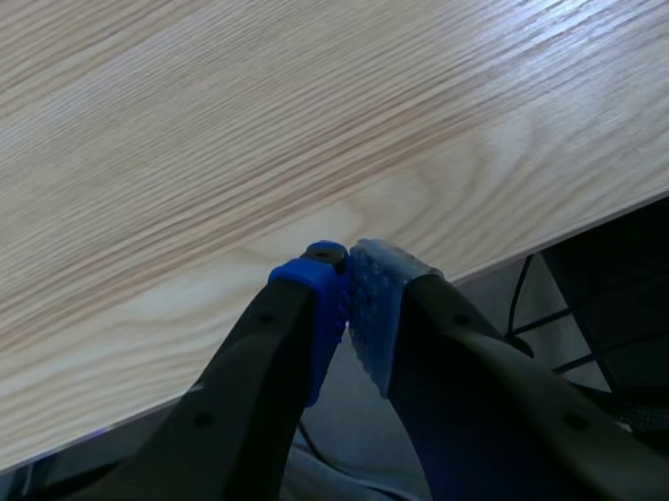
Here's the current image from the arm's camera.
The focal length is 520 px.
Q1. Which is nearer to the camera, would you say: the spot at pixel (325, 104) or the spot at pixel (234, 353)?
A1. The spot at pixel (234, 353).

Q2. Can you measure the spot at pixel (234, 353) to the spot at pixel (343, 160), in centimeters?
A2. Roughly 8.8 cm.

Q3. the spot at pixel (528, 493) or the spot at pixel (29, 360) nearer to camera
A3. The spot at pixel (528, 493).

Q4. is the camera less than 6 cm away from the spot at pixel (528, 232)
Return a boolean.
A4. False

